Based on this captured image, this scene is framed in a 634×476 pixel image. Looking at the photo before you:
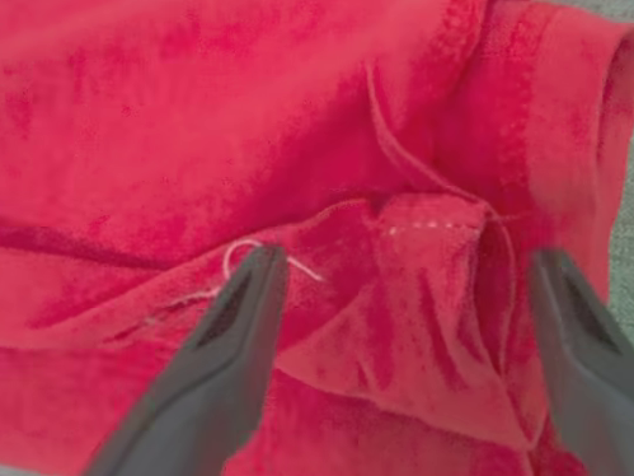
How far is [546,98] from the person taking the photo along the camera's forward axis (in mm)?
94

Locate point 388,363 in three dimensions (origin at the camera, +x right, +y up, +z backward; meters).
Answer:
(0.013, -0.022, -0.114)

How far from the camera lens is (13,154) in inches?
5.67

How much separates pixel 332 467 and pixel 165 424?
64mm

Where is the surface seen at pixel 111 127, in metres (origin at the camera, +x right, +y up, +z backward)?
(-0.043, 0.024, -0.137)

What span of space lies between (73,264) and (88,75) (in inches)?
1.57

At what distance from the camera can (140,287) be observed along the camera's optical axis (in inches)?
5.27

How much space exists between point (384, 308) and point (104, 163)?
68 mm

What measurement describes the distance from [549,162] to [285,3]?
0.062 m

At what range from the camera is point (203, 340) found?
3.50 inches

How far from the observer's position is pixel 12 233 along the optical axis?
14.5 cm

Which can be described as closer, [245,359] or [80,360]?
[245,359]

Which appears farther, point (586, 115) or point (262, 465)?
point (262, 465)

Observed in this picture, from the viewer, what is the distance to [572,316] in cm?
8.6

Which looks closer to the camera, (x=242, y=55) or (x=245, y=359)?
(x=245, y=359)

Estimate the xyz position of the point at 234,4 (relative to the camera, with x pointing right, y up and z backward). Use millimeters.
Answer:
(-17, 48, -126)

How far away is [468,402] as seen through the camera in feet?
0.363

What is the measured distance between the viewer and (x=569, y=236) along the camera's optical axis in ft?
0.332

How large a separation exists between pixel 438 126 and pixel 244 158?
39 millimetres

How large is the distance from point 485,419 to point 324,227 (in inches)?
1.74

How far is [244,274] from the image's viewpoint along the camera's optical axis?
0.099 metres
